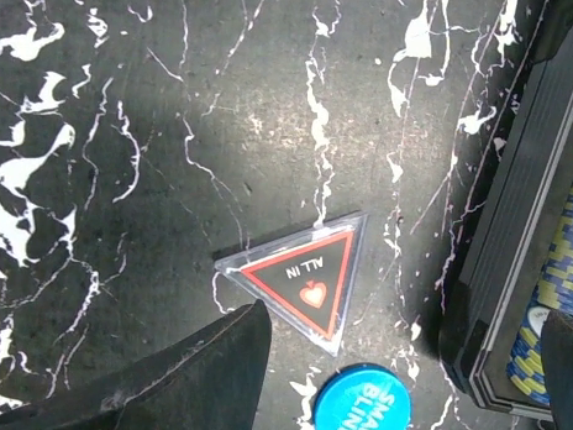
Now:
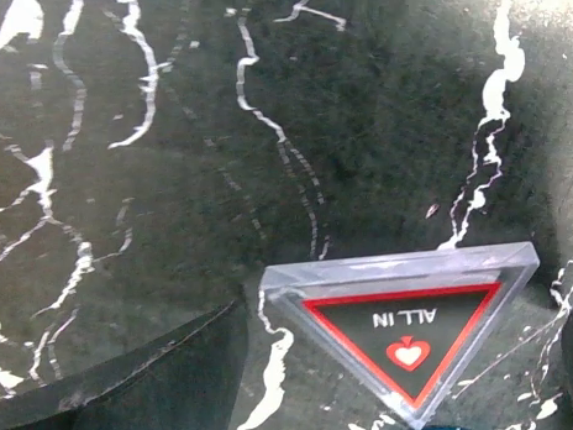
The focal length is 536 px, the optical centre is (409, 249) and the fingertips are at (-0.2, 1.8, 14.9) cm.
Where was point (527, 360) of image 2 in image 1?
[390, 296]
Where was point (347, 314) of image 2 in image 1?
[270, 272]
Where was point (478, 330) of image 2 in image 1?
[351, 268]
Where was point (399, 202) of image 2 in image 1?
[285, 201]
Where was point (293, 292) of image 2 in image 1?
[234, 270]
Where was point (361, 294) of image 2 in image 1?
[276, 257]
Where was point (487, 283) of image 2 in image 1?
[347, 231]
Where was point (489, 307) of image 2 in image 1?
[353, 248]
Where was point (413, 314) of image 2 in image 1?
[309, 264]
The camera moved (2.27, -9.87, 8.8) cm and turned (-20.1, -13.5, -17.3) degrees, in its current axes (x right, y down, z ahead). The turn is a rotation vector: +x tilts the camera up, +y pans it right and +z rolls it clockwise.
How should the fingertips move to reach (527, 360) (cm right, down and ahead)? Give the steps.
In image 1: (390, 296)
Lens distortion: small
Corrected for the turn = (390, 296) rotated by (20.1, 13.5, 17.3) degrees = (534, 117)
Parallax in y = 117 - 360 = -243 px
Pixels from centre = 117 - 249 = -132 px
Depth = (focal length * move down - pixels from centre * move ahead) / parallax = (536 * (-9.87) - (-132) * 8.8) / (-243) = (-5290.32 - (-1161.6)) / (-243) = -4128.72 / (-243) = 17.0 cm
Right of the camera = (x - centre x) * depth / focal length = (527 - 409) * 17.0 / 536 = 3.7 cm
Down from the camera = (y - centre y) * depth / focal length = (360 - 249) * 17.0 / 536 = 3.5 cm
From the fingertips = (right, down, depth) - fingertips = (3.7, 3.5, 17.0) - (-0.2, 1.8, 14.9) = (3.9, 1.7, 2.1) cm
If I closed now, would that point be between the fingertips? no
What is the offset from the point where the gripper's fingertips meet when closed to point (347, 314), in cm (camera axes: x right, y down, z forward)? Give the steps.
In image 1: (270, 272)
Lens distortion: small
Corrected for the turn = (270, 272) rotated by (20.1, 13.5, 17.3) degrees = (423, 58)
Parallax in y = 58 - 314 = -256 px
Pixels from centre = 58 - 249 = -191 px
Depth = (focal length * move down - pixels from centre * move ahead) / parallax = (536 * (-9.87) - (-191) * 8.8) / (-256) = (-5290.32 - (-1680.8)) / (-256) = -3609.52 / (-256) = 14.1 cm
Right of the camera = (x - centre x) * depth / focal length = (347 - 409) * 14.1 / 536 = -1.6 cm
Down from the camera = (y - centre y) * depth / focal length = (314 - 249) * 14.1 / 536 = 1.7 cm
From the fingertips = (right, down, depth) - fingertips = (-1.6, 1.7, 14.1) - (-0.2, 1.8, 14.9) = (-1.4, -0.1, -0.8) cm
If I closed now, would that point be between the fingertips? yes
